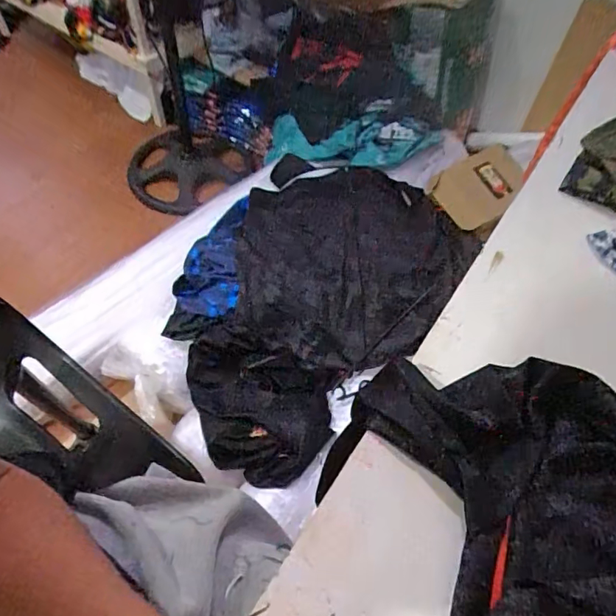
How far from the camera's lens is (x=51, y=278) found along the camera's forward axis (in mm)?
2037

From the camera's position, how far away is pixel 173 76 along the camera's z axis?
1.78 meters

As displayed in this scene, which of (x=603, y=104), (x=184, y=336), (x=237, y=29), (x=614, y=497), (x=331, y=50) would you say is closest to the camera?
(x=614, y=497)

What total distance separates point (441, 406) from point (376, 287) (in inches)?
34.02

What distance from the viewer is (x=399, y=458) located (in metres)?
0.41

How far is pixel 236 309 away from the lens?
1274mm

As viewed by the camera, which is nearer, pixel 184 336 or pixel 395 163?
pixel 184 336

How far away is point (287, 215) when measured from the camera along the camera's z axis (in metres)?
1.40

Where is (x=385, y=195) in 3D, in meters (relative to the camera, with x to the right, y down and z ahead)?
(0.214, -0.312, 1.333)

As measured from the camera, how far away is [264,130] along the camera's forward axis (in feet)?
6.32

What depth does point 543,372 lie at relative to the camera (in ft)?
1.43

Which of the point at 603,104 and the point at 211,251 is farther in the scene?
the point at 211,251

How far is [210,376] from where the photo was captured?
1208 millimetres

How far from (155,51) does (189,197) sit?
0.51 meters

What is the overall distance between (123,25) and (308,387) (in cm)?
144.9

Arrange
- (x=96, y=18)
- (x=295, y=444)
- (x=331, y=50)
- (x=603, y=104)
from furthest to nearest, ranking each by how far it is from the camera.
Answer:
(x=96, y=18)
(x=331, y=50)
(x=295, y=444)
(x=603, y=104)

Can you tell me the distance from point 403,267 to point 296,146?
2.613ft

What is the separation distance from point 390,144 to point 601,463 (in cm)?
149.0

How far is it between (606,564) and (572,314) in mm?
231

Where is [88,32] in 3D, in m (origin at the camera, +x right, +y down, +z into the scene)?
(-0.843, -1.058, 1.842)

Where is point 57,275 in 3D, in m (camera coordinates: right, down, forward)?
(-1.060, -0.139, 2.031)

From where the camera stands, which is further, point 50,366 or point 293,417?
point 293,417

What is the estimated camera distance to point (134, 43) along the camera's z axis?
5.676 feet
